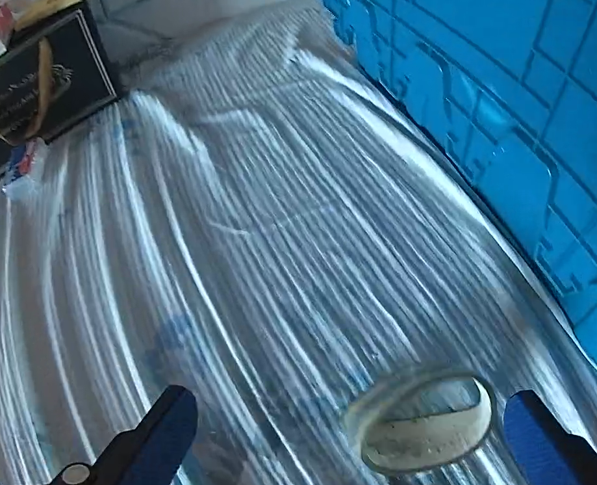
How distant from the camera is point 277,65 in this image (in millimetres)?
544

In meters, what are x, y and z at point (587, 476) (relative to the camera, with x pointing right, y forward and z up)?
(0.060, 0.056, -0.048)

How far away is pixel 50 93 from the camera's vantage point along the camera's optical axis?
1.513 feet

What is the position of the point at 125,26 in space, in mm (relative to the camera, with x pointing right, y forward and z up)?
(-305, 570, 374)

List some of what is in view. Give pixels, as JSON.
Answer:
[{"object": "dark gift box", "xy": [24, 94]}]

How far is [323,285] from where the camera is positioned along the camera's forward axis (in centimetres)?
34.8

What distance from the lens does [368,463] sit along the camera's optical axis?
262mm

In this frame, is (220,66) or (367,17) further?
(220,66)

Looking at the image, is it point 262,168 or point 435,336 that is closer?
point 435,336

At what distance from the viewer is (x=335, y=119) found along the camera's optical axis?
1.529ft

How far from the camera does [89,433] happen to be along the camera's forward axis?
0.950 feet

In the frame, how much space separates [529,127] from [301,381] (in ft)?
0.824

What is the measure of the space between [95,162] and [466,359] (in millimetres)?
485

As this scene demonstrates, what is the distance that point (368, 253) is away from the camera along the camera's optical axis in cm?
36.2

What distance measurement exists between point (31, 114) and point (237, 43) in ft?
1.117

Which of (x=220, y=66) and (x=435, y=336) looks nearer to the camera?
(x=435, y=336)

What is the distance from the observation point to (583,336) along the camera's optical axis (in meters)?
0.274

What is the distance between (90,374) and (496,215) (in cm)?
41.4
